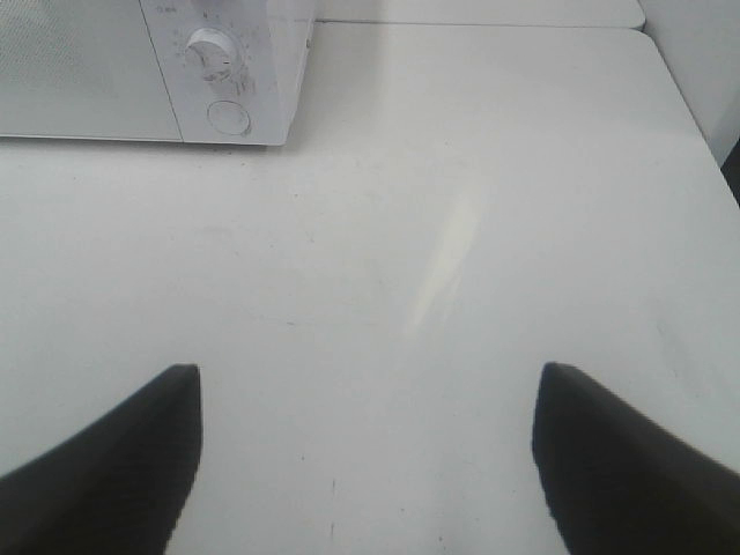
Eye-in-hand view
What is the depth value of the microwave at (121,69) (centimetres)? 46.5
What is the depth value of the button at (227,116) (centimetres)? 49.4
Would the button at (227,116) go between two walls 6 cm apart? Yes
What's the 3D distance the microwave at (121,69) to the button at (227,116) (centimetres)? 8.7
